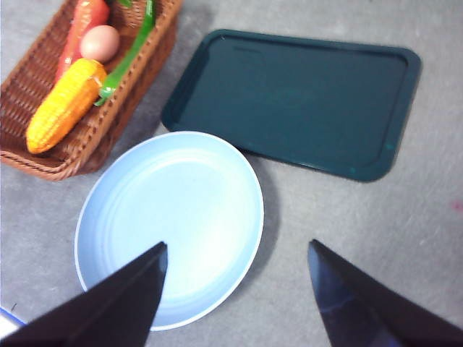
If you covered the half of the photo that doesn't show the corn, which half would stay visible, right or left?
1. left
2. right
1
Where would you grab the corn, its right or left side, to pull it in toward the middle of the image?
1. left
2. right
2
